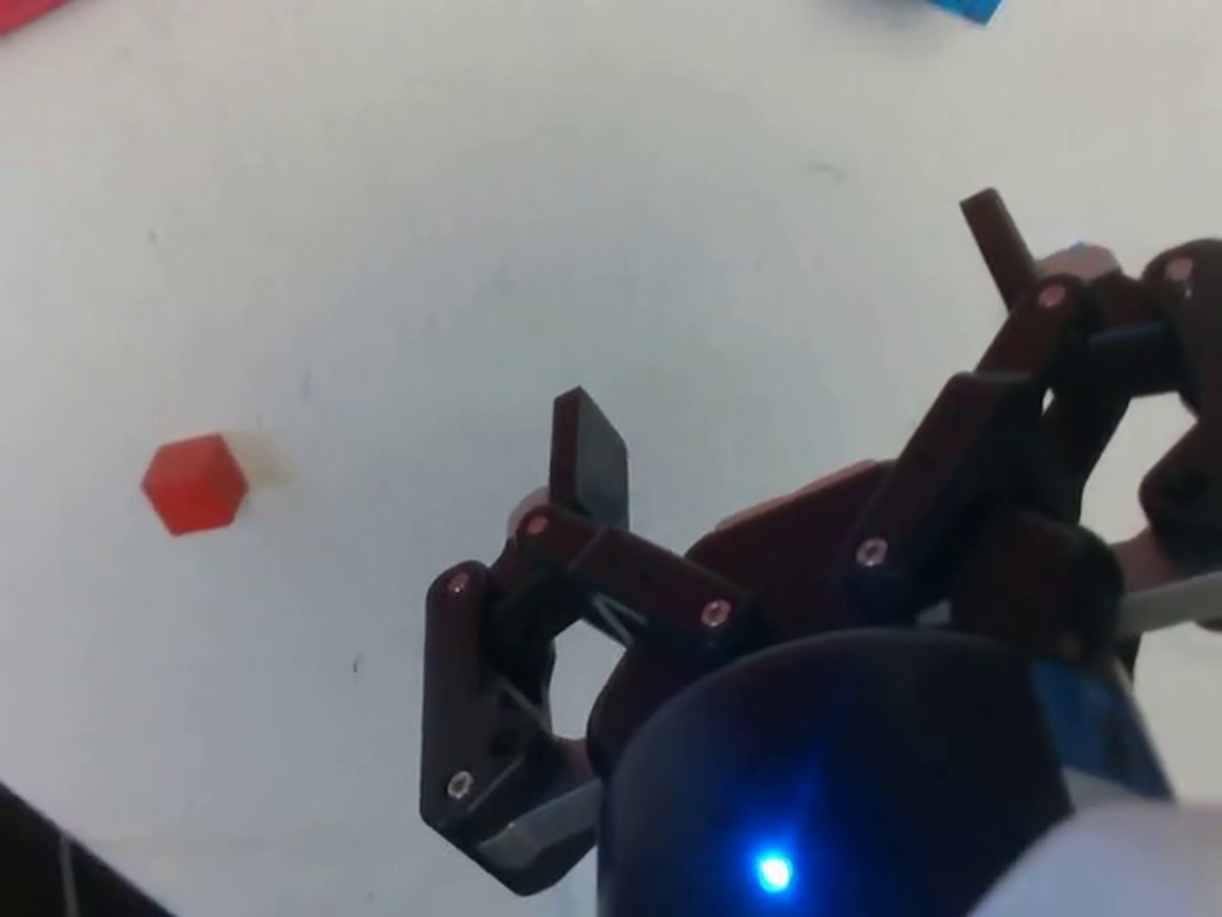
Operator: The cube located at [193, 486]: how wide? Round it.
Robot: about 4 cm
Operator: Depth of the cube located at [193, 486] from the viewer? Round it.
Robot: about 49 cm
